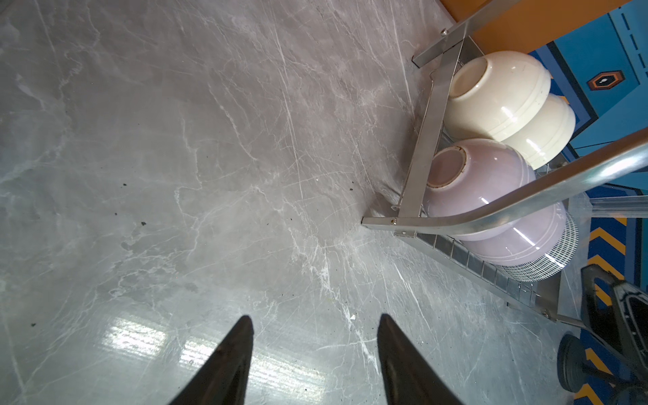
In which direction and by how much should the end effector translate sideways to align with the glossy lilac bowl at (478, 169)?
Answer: 6 in to the right.
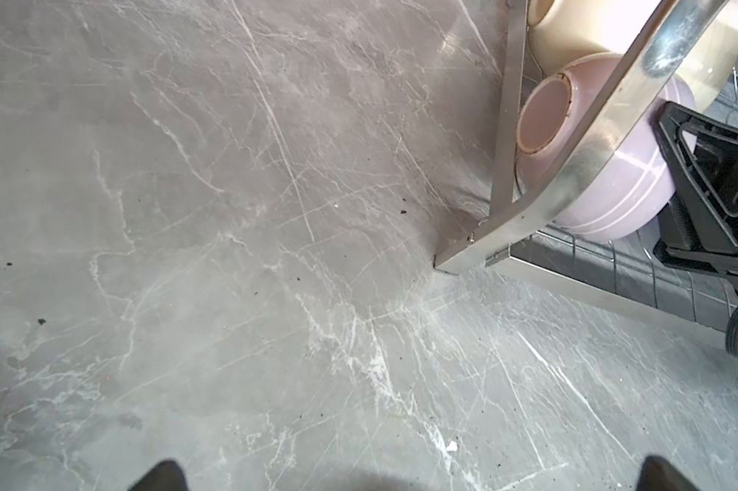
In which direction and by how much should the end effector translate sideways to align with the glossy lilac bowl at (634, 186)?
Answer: 5 in to the right.
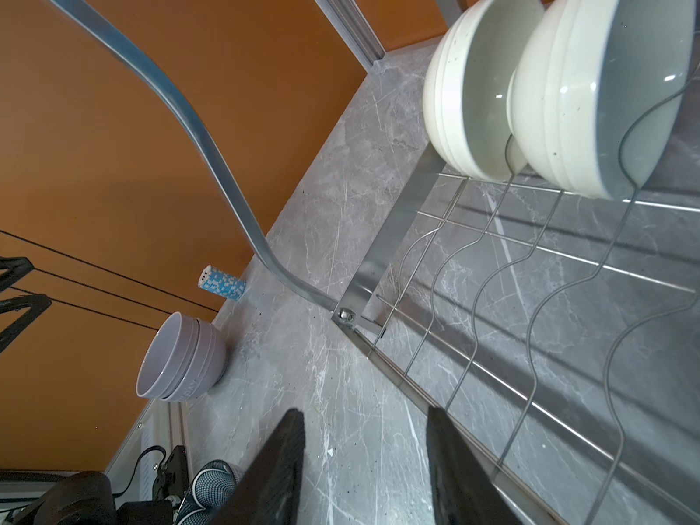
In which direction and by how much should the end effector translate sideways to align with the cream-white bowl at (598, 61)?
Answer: 4 in to the right.
